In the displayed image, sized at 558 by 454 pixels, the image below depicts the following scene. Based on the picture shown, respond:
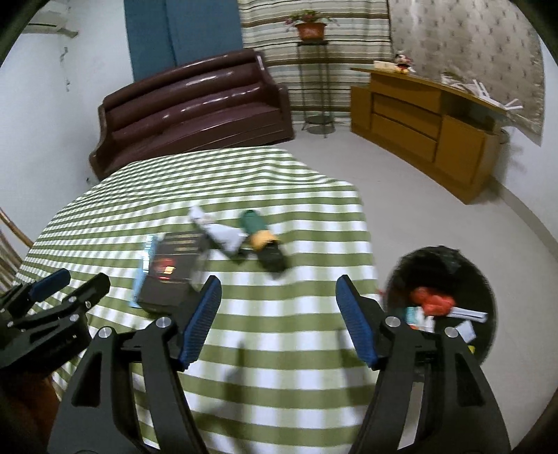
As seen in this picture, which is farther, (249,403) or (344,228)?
(344,228)

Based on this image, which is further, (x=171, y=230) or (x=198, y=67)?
(x=198, y=67)

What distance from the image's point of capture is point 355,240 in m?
0.200

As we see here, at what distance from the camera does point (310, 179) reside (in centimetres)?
33.1

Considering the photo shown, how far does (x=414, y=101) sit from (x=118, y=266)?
1667mm

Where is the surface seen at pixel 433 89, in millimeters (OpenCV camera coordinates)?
(952, -830, 862)

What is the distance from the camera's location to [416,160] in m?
1.319

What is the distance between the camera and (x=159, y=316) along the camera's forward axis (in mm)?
164

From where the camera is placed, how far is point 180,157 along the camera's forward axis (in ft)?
1.594

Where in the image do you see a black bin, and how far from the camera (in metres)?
(443,297), 0.293 metres

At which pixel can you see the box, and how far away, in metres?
(171,269), 0.177 metres

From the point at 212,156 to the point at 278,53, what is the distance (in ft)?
7.071

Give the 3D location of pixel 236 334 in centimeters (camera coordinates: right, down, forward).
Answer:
(-3.3, 8.5, 14.9)

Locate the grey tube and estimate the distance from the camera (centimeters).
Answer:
(220,234), 20.8 centimeters

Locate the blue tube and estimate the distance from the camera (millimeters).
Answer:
[145, 262], 201 millimeters

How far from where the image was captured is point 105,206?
340 millimetres

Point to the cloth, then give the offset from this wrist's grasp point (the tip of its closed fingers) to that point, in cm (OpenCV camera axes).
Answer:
(279, 349), offset (-0.1, 5.3, 0.6)

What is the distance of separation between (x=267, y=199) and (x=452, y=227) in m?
1.175

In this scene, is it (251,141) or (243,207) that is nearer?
(243,207)

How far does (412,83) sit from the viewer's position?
3.253 feet

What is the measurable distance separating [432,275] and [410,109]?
1.410m

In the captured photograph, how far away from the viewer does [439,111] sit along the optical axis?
916mm
